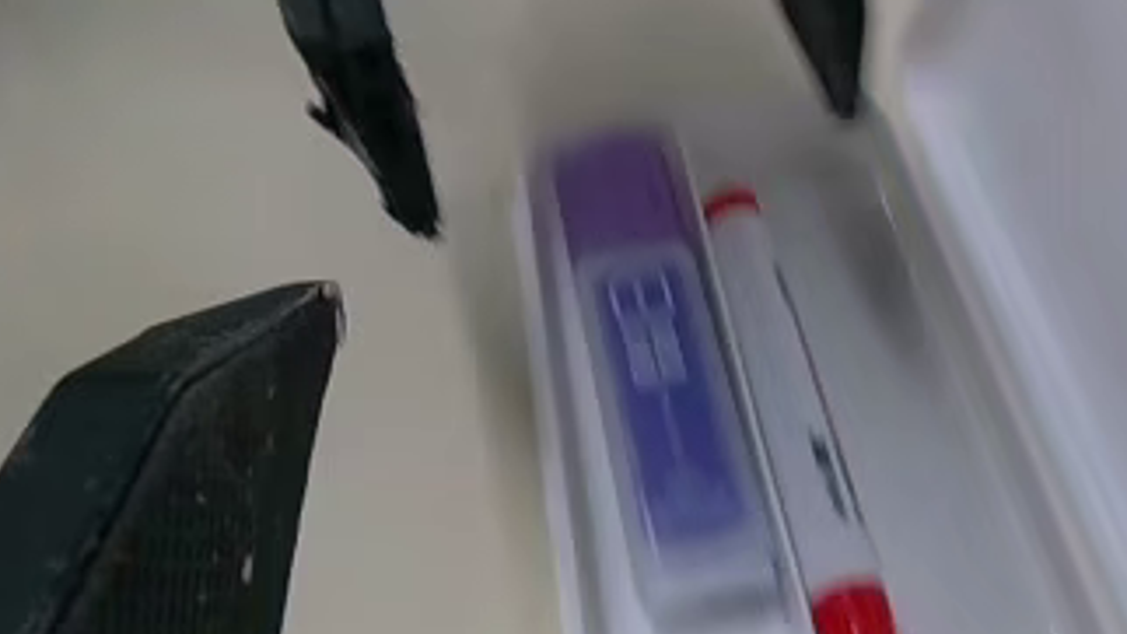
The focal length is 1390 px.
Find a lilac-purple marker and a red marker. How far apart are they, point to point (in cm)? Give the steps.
Lilac-purple marker: pixel (694, 516), depth ≈ 25.3 cm
Red marker: pixel (834, 558), depth ≈ 25.0 cm
Difference across the image ≈ 2.6 cm
Depth difference = 25.3 − 25.0 = 0.3 cm
Straight-line distance = √(difference across the image² + depth difference²) = √(2.6² + 0.3²) = 2.6 cm
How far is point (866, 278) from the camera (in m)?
0.30
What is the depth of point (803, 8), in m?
0.25
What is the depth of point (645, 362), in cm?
27.3
